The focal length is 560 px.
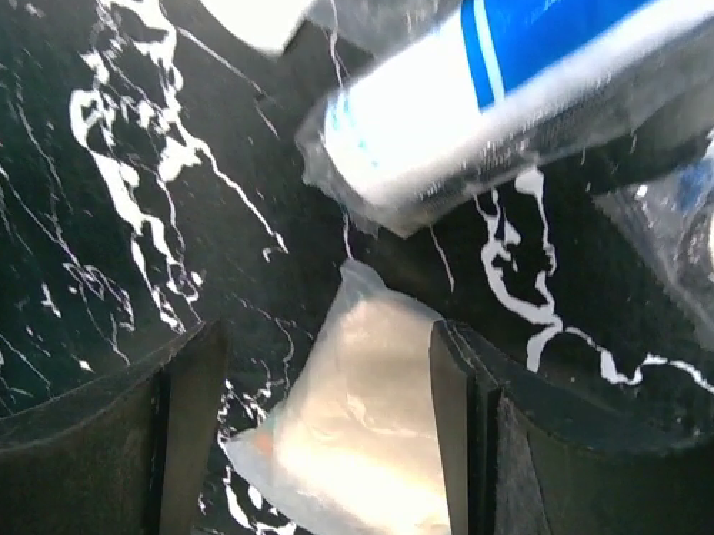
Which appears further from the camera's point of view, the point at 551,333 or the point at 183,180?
the point at 183,180

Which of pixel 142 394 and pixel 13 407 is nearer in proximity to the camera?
pixel 142 394

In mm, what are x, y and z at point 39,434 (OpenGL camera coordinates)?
(-41, -22, -73)

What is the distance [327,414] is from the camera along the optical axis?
176mm

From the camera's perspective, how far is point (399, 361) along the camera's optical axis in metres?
0.166

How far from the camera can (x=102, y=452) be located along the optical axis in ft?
0.244

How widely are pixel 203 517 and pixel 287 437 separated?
0.126m

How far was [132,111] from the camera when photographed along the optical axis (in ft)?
0.597

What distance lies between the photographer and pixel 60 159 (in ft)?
0.674

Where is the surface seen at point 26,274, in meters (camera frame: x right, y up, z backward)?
(-0.147, -0.003, -0.248)

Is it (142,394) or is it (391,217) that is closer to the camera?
(142,394)

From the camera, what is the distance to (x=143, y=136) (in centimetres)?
18.4

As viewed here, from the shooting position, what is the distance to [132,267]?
216 mm

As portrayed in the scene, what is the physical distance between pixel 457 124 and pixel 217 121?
3.45 inches

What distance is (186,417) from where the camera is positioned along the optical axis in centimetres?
11.1

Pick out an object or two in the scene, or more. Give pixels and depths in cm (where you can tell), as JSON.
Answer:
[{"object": "clear packet", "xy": [357, 445]}, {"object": "bagged blue-and-white tube", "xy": [529, 47], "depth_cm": 9.9}]

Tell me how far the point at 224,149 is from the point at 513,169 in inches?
3.72

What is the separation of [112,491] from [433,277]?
0.107m
